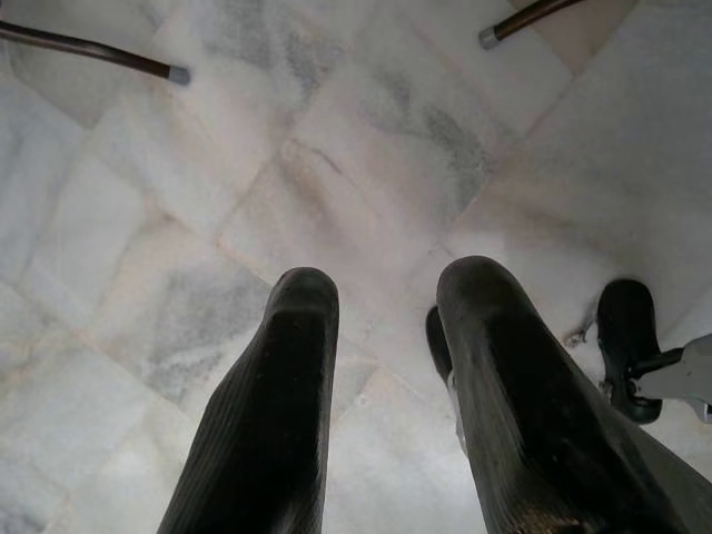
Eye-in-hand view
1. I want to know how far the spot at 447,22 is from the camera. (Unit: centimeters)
63 cm or so.
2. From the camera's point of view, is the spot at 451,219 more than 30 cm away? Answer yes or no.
Yes
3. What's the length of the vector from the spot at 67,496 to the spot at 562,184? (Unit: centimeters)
That's roughly 90 cm.
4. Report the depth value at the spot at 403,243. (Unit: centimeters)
65 cm.
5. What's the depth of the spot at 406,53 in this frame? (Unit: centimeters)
Somewhere near 64 cm.
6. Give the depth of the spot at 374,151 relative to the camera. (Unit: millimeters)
Around 649 mm.
